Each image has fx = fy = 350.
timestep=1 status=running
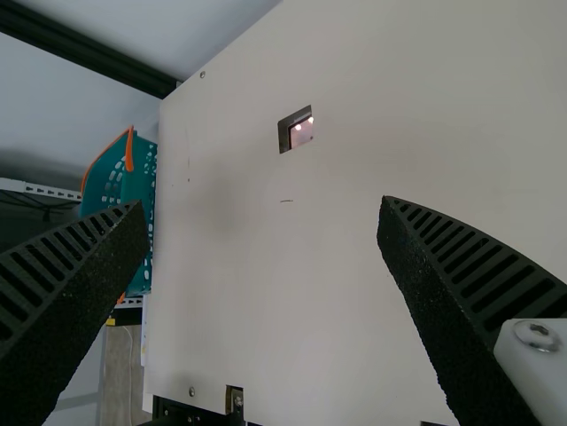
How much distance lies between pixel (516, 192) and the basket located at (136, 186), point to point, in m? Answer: Around 0.658 m
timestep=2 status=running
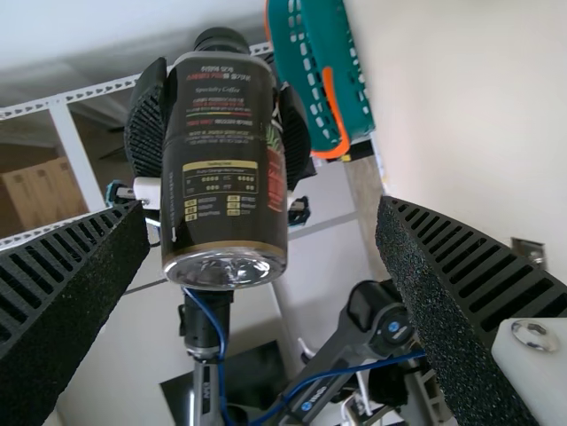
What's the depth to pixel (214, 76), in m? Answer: Around 0.178 m
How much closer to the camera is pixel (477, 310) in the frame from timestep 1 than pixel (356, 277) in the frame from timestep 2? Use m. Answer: 2.906 m
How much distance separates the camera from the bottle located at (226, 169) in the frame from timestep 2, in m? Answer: Around 0.159 m
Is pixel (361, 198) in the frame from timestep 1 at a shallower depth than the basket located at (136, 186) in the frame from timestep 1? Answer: Yes
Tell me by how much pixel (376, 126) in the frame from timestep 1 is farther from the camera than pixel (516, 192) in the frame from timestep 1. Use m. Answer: Around 0.101 m
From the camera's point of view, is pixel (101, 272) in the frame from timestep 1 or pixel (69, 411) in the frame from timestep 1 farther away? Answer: Pixel (69, 411) in the frame from timestep 1
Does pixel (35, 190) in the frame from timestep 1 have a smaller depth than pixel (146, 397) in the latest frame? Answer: Yes
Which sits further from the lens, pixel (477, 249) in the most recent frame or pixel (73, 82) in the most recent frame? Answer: Pixel (73, 82) in the most recent frame
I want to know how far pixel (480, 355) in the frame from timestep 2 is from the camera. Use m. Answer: Around 0.063 m
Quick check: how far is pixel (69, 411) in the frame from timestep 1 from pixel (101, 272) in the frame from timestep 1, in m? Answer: Around 2.934 m
